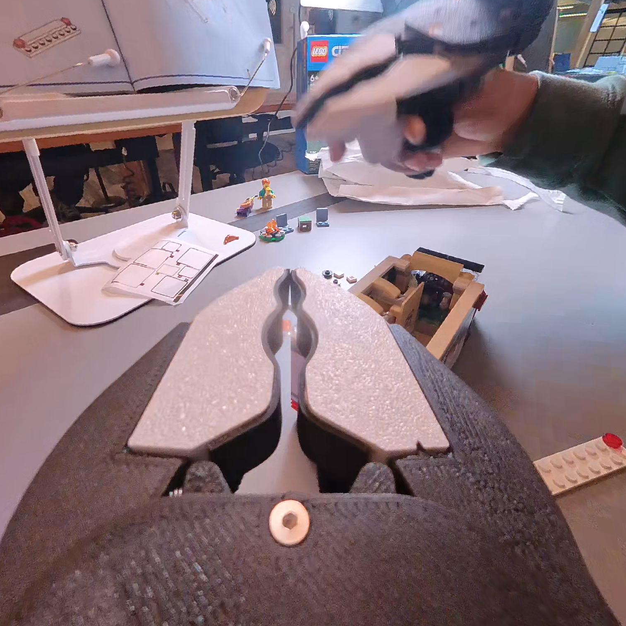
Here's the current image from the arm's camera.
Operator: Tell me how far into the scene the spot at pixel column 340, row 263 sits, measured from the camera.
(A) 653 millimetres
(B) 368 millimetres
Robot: B
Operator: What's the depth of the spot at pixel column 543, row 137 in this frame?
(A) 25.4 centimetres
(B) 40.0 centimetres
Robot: A
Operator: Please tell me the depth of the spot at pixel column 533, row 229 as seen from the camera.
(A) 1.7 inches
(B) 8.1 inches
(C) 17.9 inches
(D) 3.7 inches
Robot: C
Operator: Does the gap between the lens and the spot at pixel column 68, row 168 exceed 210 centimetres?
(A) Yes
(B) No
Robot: B
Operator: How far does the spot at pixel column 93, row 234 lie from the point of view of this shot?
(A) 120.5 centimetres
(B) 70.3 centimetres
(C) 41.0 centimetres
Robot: C
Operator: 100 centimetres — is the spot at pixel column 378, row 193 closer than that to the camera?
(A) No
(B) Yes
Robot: B
